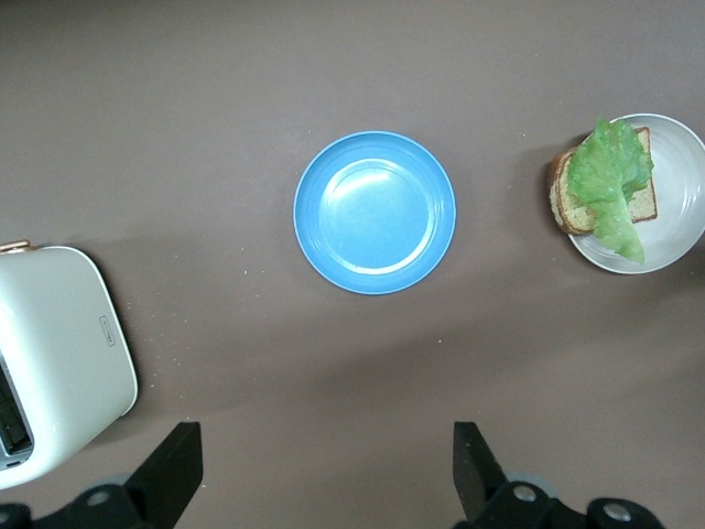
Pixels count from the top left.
Depth to the surface at (29, 384), please. Report lengths in mm. Leave out the unit. 394
Depth to the white toaster at (55, 359), please. Report lengths in mm. Leave out the unit. 418
Depth to the surface at (121, 341), please. Report lengths in mm. Leave out the unit. 531
Depth to the plate at (674, 237), please. Report lengths in mm. Leave out the unit. 542
Depth to the surface at (100, 172), please. Report lengths in mm. Leave out the unit. 529
Depth to the surface at (186, 163), please. Report lengths in mm. Leave out the unit. 531
Give the 3D distance separating the plate at (674, 237) and the white toaster at (55, 359). Report lengths in mm. Leave out the unit. 728
quick q: the surface at (389, 396) under 790 mm from the cam? Yes or no? yes
